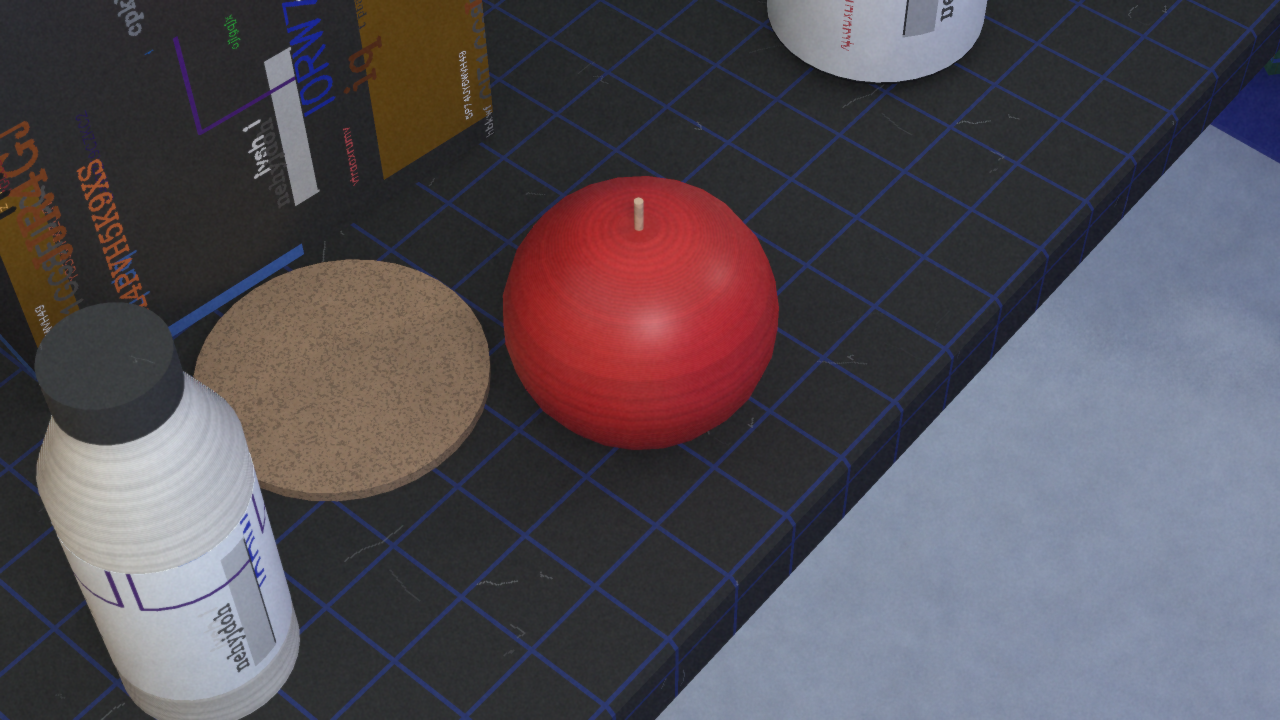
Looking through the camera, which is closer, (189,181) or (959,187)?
(189,181)

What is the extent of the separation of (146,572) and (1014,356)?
133.6 centimetres

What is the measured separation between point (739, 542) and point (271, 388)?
0.476 feet

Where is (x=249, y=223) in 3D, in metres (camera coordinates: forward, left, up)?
(0.590, 0.116, 0.041)

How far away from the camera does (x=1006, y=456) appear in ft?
5.42

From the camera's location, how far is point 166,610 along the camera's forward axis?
470 millimetres

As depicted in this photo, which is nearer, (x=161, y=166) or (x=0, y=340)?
(x=161, y=166)

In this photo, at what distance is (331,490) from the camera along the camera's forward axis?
55.7cm

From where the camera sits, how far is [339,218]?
61.8cm

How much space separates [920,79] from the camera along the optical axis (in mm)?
663

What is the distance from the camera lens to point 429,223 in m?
0.62

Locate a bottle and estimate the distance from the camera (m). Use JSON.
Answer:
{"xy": [162, 519], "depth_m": 0.446}

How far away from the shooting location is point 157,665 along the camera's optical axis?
49.1cm

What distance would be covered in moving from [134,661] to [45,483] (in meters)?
0.06

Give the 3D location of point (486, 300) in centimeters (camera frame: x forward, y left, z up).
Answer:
(60.5, 4.7, 1.8)

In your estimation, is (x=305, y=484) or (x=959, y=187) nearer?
(x=305, y=484)

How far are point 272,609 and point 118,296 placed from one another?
0.12 meters

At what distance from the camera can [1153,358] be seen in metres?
1.72
